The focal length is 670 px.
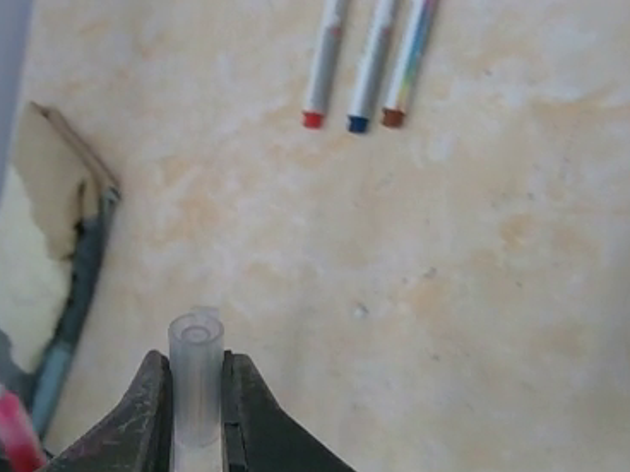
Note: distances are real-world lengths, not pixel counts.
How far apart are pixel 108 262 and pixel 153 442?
0.440 metres

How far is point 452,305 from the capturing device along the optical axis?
299 millimetres

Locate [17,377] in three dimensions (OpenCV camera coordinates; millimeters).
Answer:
(-250, 119, 533)

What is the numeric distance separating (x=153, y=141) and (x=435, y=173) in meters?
0.250

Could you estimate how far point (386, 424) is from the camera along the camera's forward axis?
311mm

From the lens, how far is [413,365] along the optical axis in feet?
1.008

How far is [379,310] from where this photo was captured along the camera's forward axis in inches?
12.81

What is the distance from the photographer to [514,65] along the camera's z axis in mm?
300

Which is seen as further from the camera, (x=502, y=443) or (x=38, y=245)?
(x=38, y=245)

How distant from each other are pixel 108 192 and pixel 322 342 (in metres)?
0.245

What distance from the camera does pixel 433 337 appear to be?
30.2 cm

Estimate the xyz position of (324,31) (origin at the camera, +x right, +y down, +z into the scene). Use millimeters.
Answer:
(4, -108, 369)

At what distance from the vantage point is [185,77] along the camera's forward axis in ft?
1.561

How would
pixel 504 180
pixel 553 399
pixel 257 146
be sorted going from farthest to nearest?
pixel 257 146, pixel 504 180, pixel 553 399

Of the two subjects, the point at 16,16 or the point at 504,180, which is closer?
the point at 504,180

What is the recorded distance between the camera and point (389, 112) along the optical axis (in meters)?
0.331

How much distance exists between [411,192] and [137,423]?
24.1 centimetres

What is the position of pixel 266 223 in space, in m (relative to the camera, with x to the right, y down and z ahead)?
(-0.029, -0.007, 0.391)

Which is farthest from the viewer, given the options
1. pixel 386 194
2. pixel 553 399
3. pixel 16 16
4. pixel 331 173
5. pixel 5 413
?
pixel 16 16

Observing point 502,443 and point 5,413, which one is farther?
point 502,443

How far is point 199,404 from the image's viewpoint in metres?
0.144

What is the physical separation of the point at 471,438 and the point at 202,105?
11.09 inches

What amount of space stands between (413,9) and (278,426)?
270mm
